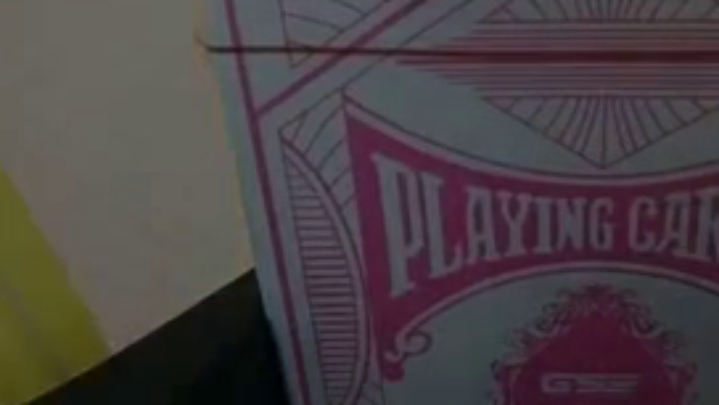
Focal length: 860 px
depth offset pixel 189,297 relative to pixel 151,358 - 0.10 metres
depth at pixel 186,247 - 0.18 metres
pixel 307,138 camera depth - 0.07 metres
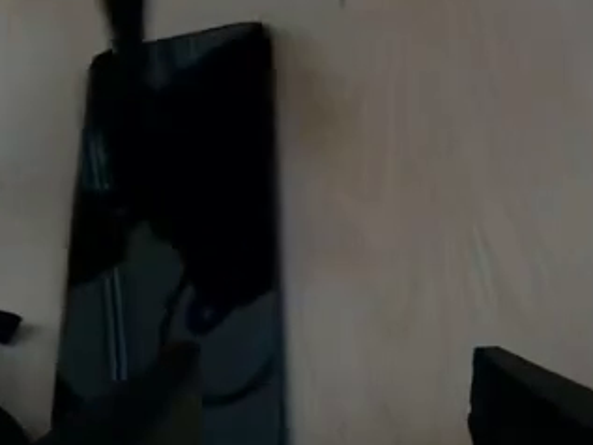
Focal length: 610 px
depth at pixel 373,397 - 0.18 metres
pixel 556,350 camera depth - 0.17 metres
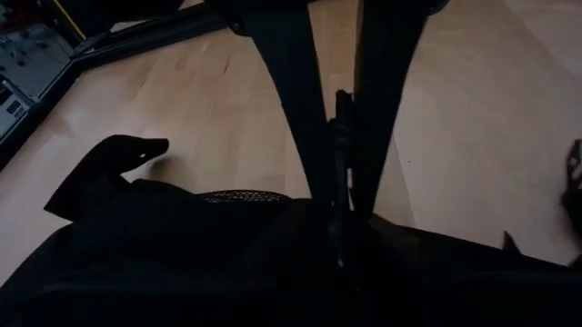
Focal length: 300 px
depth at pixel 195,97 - 0.35 metres
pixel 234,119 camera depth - 0.30 metres
